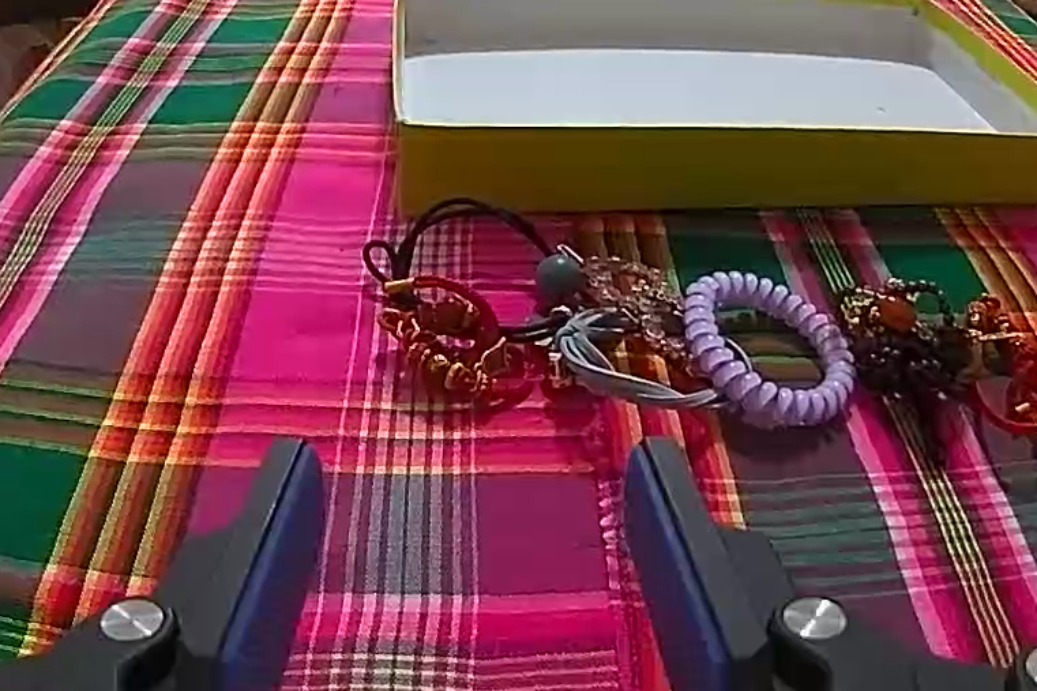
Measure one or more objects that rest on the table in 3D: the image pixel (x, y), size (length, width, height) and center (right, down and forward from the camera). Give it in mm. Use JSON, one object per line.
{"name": "purple coil hair tie", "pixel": [763, 404], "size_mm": [48, 48, 15], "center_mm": [68, 3, 221]}

